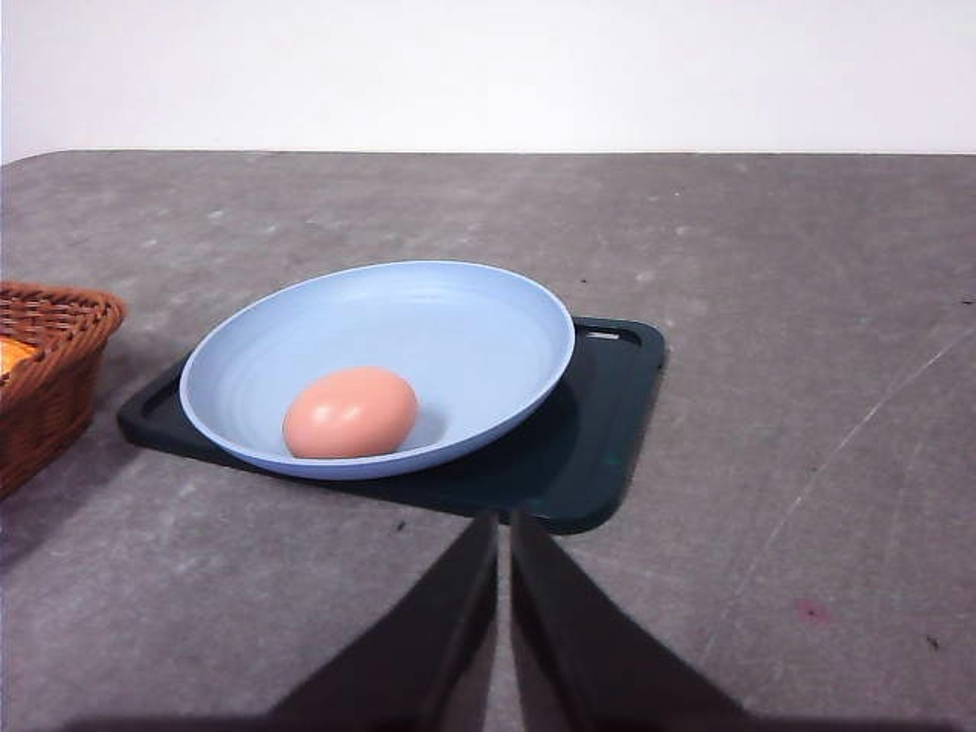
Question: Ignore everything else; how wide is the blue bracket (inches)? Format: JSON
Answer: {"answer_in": null}

